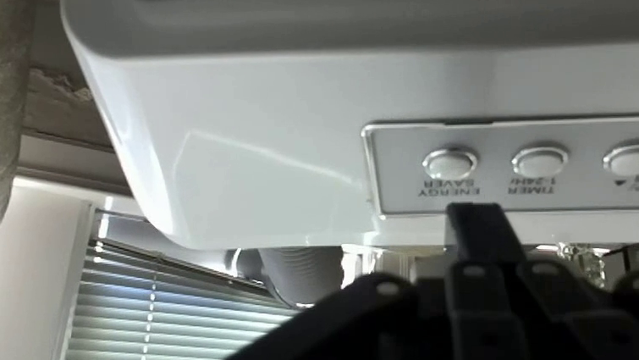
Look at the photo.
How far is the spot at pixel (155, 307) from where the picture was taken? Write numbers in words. one thousand one hundred sixty-six millimetres
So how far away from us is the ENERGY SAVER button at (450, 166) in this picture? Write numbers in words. one hundred eighty millimetres
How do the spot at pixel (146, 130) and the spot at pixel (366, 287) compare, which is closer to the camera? the spot at pixel (366, 287)
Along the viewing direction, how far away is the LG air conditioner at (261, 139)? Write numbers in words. one hundred eighty millimetres
